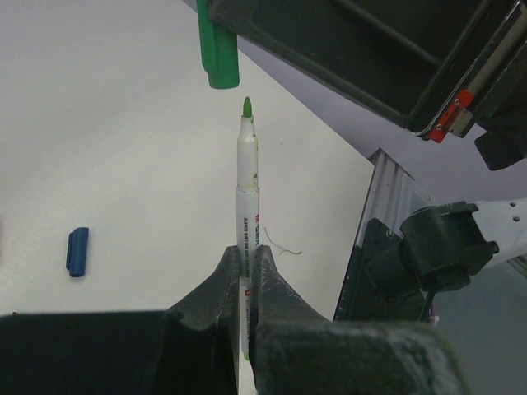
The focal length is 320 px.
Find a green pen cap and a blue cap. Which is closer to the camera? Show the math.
Green pen cap: at (219, 50), depth: about 10.6 cm
Blue cap: at (78, 251), depth: about 26.2 cm
Depths: 10.6 < 26.2
Closer to the camera: green pen cap
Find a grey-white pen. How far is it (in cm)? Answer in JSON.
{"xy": [248, 193], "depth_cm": 13.1}
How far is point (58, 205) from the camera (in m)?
0.280
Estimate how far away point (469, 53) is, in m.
0.108
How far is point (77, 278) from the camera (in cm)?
25.9
